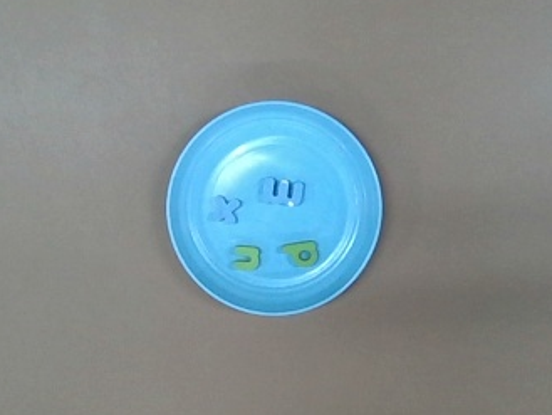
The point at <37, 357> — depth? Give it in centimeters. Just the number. 64.3
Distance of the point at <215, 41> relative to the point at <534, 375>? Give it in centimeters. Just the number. 45.2
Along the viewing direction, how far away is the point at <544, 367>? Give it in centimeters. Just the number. 64.1
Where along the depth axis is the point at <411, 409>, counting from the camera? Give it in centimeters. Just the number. 64.6
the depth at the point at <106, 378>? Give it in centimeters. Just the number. 64.4
